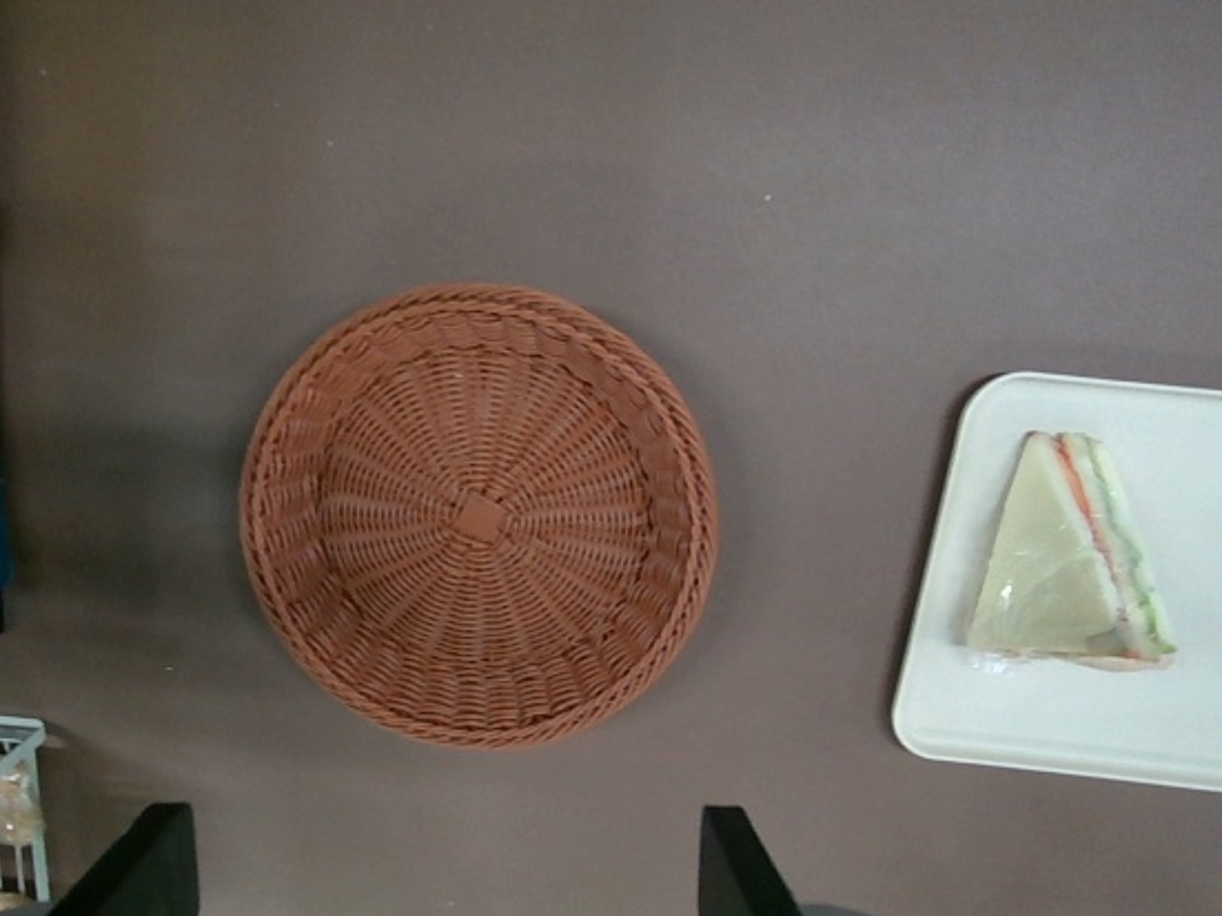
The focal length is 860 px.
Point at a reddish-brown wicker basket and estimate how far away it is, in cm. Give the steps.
Location: (480, 526)
Opposite edges: (242, 515), (715, 515)
Size in pixels = 715 - 242 = 473 px
Actual size: about 28.9 cm
Distance from the camera = focal length * actual size / size in pixels = 860 * 28.9 / 473 = 52.5 cm
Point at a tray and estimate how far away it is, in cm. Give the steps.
Location: (1145, 726)
Opposite edges: (1054, 769), (1093, 381)
Size in pixels = sqrt((1093 - 1054)^2 + (769 - 381)^2) = 390 px
Actual size: about 26.8 cm
Distance from the camera = focal length * actual size / size in pixels = 860 * 26.8 / 390 = 59.1 cm
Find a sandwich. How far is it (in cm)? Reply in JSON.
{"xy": [1067, 588], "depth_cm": 50.6}
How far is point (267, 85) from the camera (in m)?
0.519
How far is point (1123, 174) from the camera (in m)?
0.498
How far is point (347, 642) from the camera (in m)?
0.578
